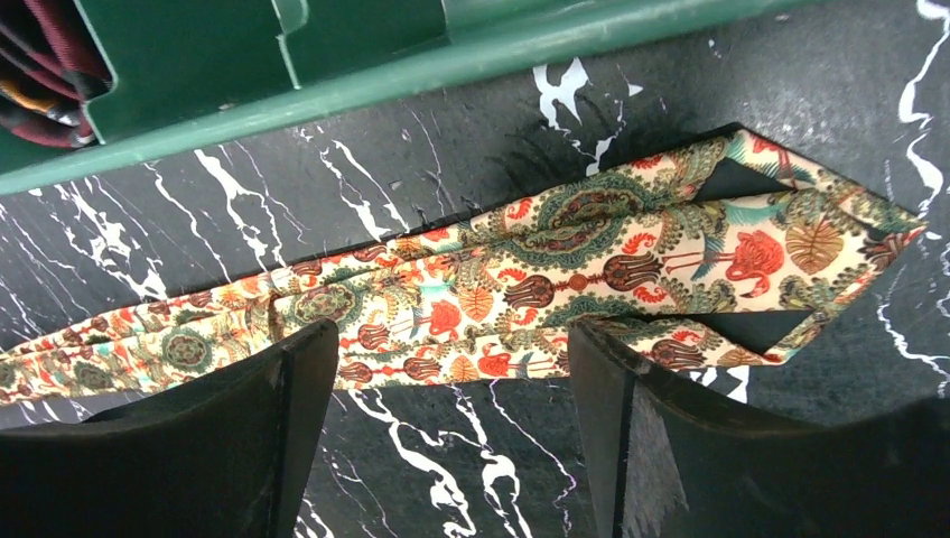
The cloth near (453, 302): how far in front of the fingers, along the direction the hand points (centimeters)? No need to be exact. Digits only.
3
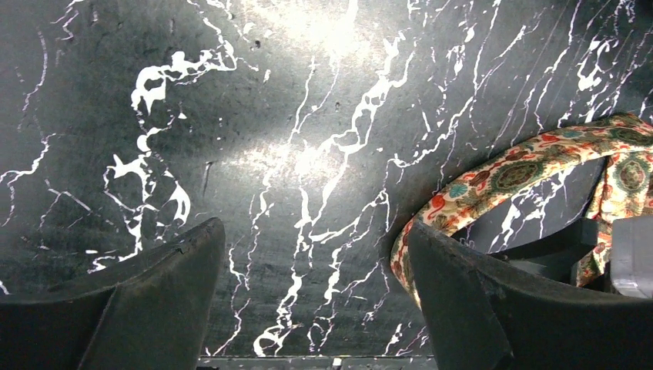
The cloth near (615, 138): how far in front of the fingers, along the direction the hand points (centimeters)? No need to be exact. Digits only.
12
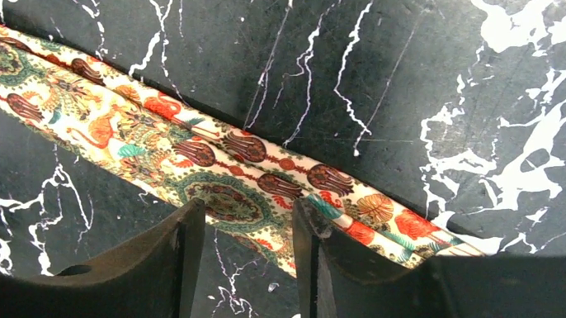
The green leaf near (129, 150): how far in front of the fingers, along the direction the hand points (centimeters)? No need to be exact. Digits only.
2
